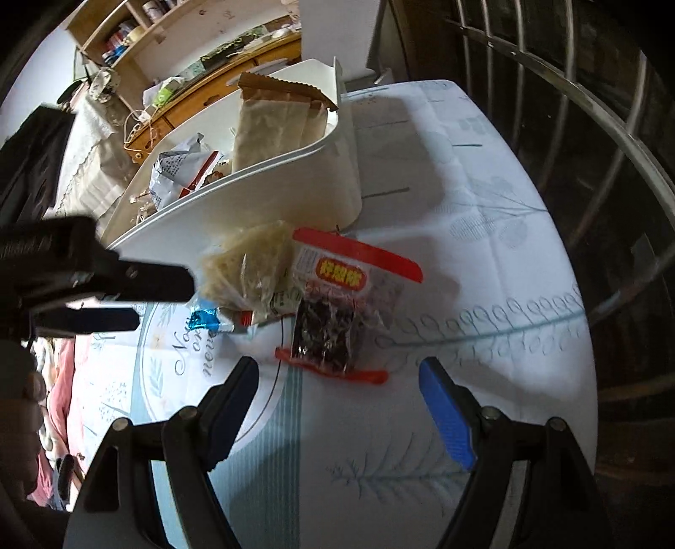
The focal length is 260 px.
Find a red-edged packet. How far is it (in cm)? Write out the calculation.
Position in the image: (350, 266)
Edges: (319, 372), (362, 242)
Size in the image = √((362 - 319)² + (372 - 242)²) = 137 px
Physical size ≈ 7.9 cm
Distance from the camera = focal length × physical size / size in the image = 260 × 7.9 / 137 = 15.0 cm
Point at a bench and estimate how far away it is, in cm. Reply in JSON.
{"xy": [485, 262], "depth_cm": 16.6}
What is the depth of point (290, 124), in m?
0.134
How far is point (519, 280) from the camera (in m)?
0.153
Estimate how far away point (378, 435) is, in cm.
14.1
